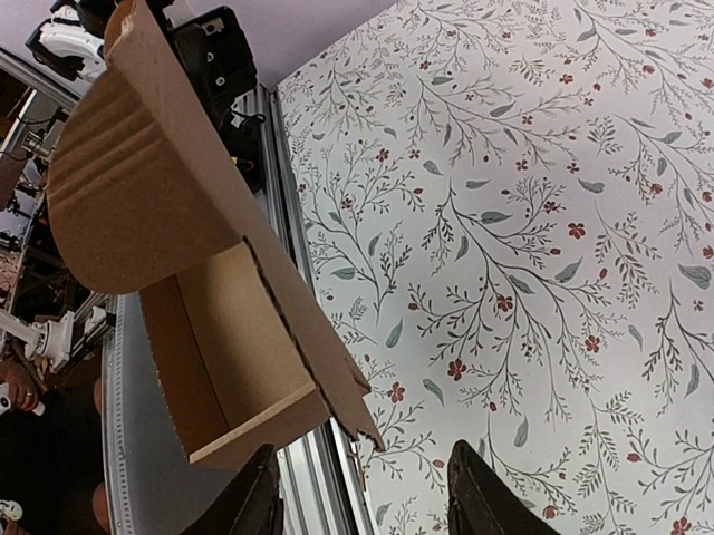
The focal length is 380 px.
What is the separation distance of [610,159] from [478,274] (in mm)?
181

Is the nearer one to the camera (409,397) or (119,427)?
(409,397)

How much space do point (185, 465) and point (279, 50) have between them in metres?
0.75

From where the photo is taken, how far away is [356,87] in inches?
21.82

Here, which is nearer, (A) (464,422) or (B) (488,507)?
(B) (488,507)

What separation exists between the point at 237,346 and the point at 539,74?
438mm

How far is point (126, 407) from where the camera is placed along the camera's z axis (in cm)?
60.0

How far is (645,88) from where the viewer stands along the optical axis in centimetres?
30.5

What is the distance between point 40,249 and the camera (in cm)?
273.7

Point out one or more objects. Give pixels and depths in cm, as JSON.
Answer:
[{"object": "rail", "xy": [292, 223], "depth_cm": 51.3}, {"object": "box", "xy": [224, 336], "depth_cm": 24.9}]

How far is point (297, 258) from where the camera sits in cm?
48.4

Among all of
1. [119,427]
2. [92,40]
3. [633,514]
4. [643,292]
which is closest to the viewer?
[633,514]

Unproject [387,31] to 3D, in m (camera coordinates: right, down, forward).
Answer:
(0.050, -0.407, 0.576)

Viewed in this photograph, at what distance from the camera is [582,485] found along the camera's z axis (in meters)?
0.23

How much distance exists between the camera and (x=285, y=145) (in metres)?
0.59

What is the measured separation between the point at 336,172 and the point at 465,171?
183 mm

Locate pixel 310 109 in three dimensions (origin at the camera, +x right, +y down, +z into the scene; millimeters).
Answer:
(-80, -260, 596)

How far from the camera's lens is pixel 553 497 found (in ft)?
0.79
